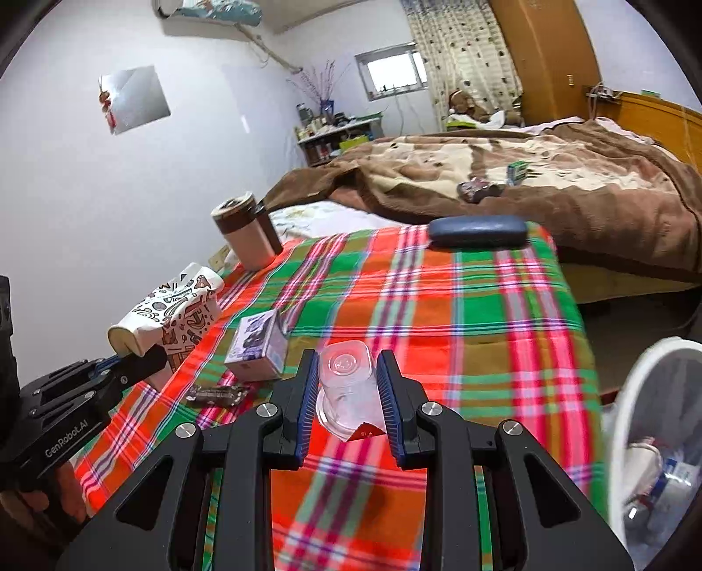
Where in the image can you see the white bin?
(632, 395)

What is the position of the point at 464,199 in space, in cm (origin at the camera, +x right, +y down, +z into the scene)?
(30.5, -23.1, 65.9)

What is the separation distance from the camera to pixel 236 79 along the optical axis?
1463 millimetres

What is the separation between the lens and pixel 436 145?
1.211 metres

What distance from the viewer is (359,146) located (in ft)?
5.147

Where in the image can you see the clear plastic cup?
(345, 387)

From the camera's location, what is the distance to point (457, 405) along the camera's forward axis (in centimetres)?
17.7

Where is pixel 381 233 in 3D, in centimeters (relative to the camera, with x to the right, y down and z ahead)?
(5.1, -8.6, 44.7)

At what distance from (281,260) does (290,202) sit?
0.492 metres

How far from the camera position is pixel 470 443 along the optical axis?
59 millimetres

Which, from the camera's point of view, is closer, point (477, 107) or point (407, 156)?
point (407, 156)

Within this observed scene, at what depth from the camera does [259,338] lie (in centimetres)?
25.3

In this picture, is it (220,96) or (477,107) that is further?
(477,107)

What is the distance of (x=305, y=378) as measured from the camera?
3.69 inches

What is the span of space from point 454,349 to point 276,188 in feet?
3.073

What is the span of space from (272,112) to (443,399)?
7.955 feet

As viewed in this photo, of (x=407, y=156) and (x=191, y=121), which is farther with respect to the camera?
(x=191, y=121)

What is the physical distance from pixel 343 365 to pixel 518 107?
9.172 ft

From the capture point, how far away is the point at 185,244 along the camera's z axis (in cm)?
122.4
